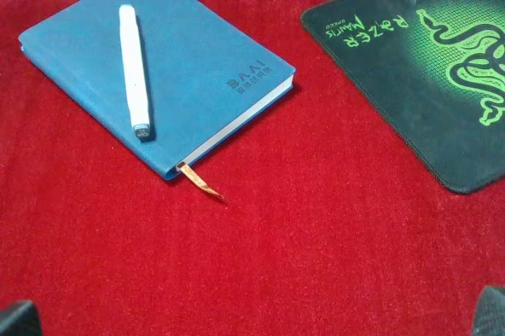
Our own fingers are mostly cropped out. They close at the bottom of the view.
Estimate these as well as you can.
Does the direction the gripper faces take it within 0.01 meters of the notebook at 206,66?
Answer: no
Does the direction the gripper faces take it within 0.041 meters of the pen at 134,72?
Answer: no
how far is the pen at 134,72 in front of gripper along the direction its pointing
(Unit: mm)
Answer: The axial distance from the jaws to the pen at 134,72 is 348 millimeters.
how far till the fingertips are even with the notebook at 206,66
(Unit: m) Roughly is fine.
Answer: In the gripper's forward direction, the gap from the tips to the notebook at 206,66 measures 0.37 meters.
